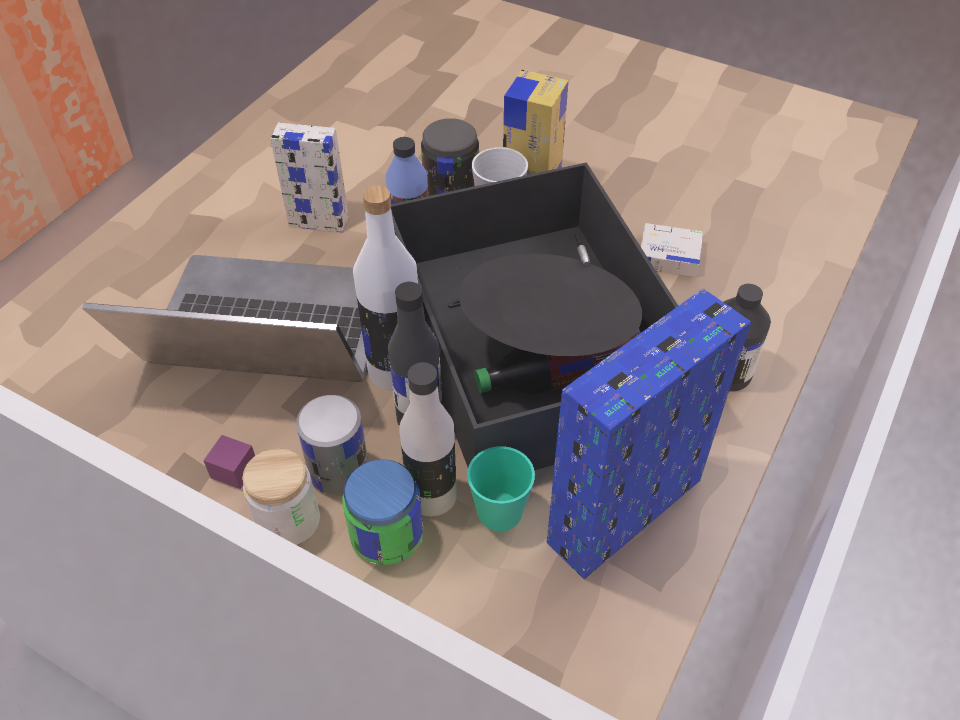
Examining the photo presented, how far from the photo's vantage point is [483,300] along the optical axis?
1.182m

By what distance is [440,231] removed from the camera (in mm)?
1350

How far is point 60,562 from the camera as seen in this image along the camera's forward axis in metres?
1.011

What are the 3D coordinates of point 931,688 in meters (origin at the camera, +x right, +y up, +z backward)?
(0.785, -0.571, -1.623)

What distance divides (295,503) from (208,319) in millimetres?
236

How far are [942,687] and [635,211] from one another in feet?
3.256

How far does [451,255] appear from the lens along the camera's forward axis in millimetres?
1393

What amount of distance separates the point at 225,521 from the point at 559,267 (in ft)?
2.304

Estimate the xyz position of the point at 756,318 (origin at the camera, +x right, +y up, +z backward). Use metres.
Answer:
(0.339, 0.051, -1.144)

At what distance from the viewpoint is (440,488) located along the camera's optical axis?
1.068 metres

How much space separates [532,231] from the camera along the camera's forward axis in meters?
1.410

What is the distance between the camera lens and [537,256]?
127.0cm

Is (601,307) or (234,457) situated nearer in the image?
(234,457)

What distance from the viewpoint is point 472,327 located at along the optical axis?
130.0cm

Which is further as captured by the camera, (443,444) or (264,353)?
(264,353)

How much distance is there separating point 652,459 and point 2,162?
189.6 centimetres

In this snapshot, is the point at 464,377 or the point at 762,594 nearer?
the point at 464,377
